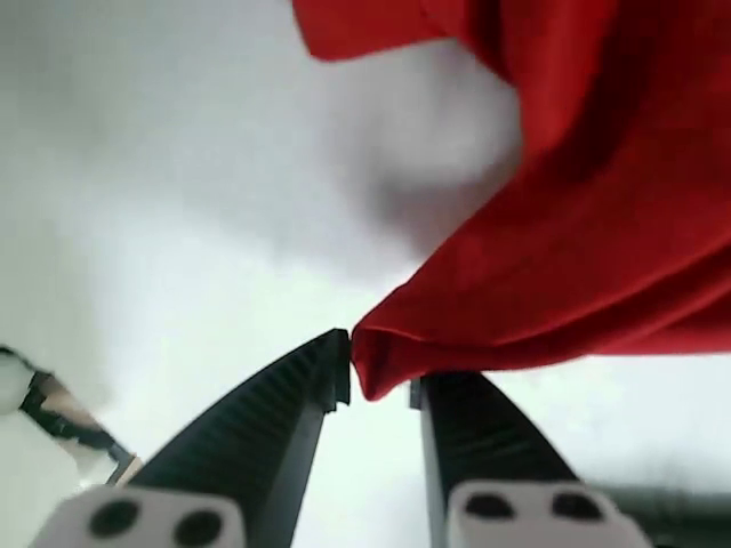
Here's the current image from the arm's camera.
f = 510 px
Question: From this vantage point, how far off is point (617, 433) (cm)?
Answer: 14.9 centimeters

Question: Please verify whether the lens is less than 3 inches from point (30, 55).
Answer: no

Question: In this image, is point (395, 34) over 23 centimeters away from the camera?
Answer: no

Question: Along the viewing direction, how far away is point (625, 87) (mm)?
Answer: 100 millimeters

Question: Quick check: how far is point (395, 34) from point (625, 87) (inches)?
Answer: 1.8 inches

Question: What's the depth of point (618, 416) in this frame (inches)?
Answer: 5.7 inches

